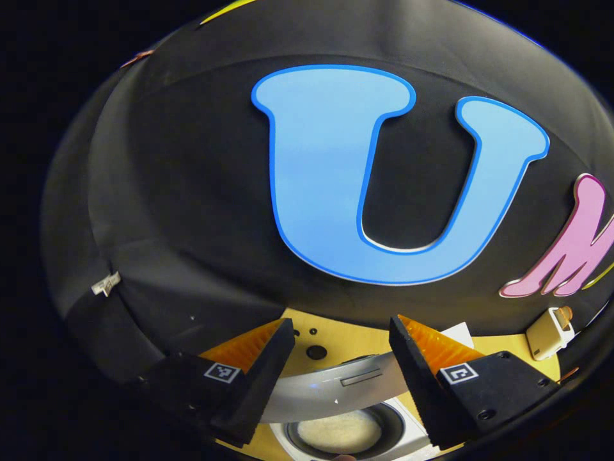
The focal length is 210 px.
Input: Under 1100 mm from the camera, pixel (300, 350)? Answer yes or no.
Output: yes
Input: is pixel (372, 329) behind pixel (449, 120) depth-wise
Answer yes or no.
Output: yes
Input: What's the distance between pixel (438, 241) and pixel (482, 249)? Use a full sentence.
Output: The distance from pixel (438, 241) to pixel (482, 249) is 74 mm.
Input: farther from camera: pixel (276, 267) or pixel (438, 241)? Use a full sentence.
Output: Comparing pixel (438, 241) and pixel (276, 267), the more distant object is pixel (276, 267).
